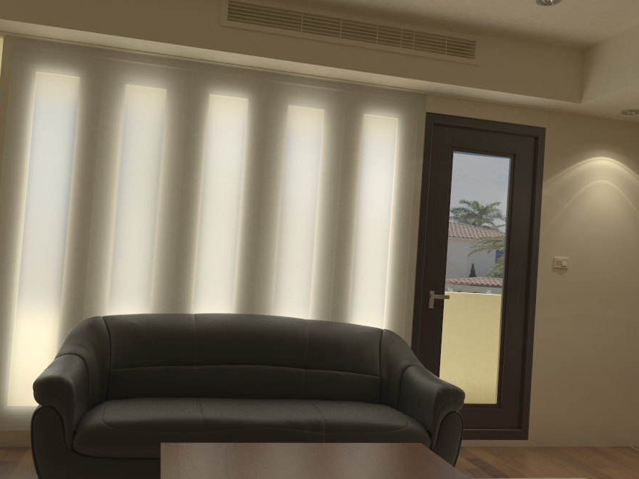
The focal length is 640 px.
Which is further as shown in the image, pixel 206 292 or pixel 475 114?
pixel 475 114

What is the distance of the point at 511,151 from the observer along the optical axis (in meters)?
4.94

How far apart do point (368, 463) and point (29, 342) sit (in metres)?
2.50

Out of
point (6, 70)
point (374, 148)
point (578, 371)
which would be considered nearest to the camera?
point (6, 70)

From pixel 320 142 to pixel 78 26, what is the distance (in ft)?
5.64

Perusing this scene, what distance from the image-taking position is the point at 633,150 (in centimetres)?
518

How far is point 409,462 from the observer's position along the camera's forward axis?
106 inches

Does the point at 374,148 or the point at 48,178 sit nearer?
the point at 48,178

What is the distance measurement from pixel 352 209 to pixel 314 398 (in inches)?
53.8

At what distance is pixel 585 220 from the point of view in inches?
199

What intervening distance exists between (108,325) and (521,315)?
303 cm

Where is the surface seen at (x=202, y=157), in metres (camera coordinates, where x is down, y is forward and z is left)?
(-0.56, 4.33, 0.80)

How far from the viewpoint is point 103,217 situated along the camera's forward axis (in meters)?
4.17

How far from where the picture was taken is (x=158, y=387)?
379 centimetres

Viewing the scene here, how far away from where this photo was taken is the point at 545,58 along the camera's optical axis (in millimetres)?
4657

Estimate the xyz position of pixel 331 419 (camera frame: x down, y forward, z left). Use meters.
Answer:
(0.98, 3.48, -0.06)

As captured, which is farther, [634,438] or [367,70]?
[634,438]

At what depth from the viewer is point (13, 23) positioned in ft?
12.6

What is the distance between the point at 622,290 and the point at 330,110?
2759 mm

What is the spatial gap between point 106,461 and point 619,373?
3.96m

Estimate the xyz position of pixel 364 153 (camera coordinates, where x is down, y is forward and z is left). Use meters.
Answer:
(-0.62, 4.61, -0.33)

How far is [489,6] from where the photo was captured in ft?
13.4

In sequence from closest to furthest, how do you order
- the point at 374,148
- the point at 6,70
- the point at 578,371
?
1. the point at 6,70
2. the point at 374,148
3. the point at 578,371
